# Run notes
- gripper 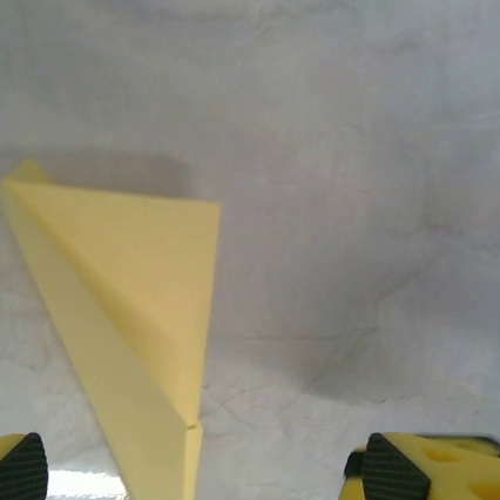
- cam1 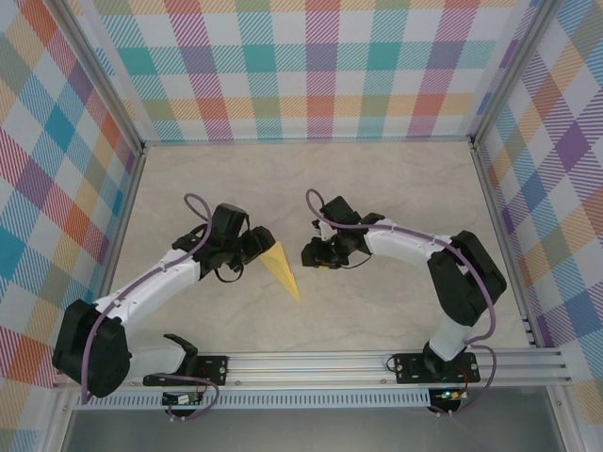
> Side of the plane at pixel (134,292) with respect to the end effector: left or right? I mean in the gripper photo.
left
